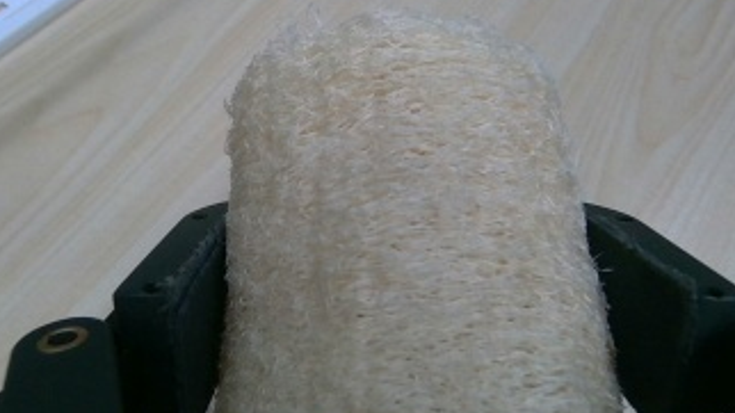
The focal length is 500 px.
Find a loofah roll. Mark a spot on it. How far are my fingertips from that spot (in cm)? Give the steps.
Where the fingertips would meet: at (403, 236), depth ≈ 11.4 cm
Loofah roll: at (418, 361), depth ≈ 5.8 cm
Forward = object depth - fingertip depth = 5.8 - 11.4 = -5.6 cm
Right of the fingertips ≈ -0.3 cm
Down from the fingertips ≈ 1.1 cm
Total distance = √(forward² + right² + down²) = √((-5.6)² + (-0.3)² + 1.1²) = 5.7 cm
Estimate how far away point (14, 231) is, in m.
0.16
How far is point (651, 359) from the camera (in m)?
0.07
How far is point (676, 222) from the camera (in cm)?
16.1
